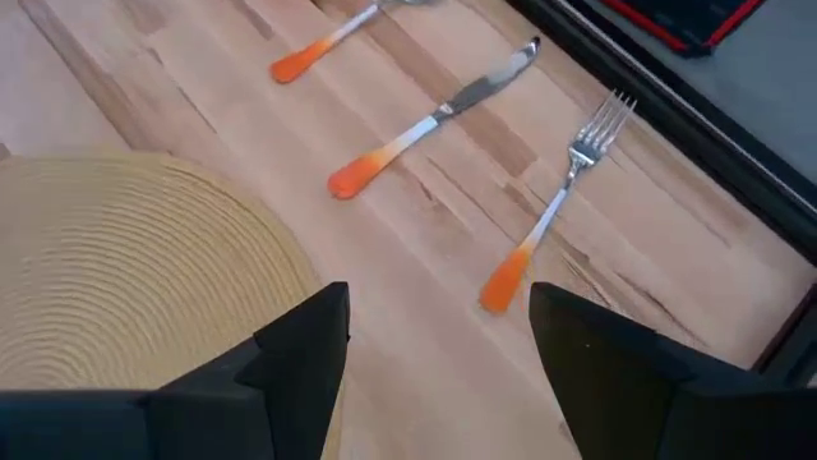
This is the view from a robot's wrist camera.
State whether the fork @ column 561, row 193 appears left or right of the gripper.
Right!

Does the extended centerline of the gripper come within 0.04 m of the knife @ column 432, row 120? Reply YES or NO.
YES

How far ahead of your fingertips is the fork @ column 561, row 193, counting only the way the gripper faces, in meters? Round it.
0.22 m.

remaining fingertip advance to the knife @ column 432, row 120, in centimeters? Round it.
Around 25 cm to go.

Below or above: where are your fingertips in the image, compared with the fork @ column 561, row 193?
The fingertips appear below the fork @ column 561, row 193 in the image.

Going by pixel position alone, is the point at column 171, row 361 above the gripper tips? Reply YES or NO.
NO.

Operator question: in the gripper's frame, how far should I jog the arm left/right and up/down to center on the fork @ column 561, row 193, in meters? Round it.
It's 0.11 m right and 0.03 m down.

